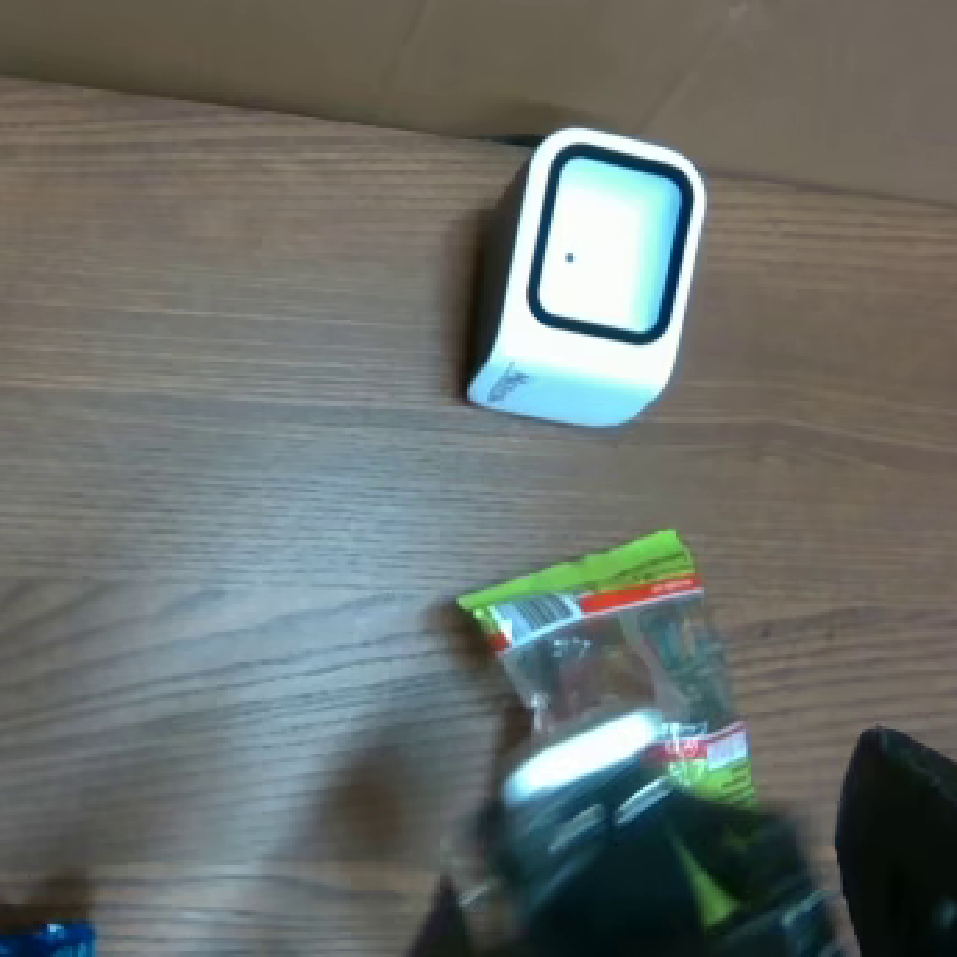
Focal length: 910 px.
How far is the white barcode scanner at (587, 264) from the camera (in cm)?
43.3
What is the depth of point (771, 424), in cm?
50.2
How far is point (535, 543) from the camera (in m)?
0.456
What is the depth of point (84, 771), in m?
0.388
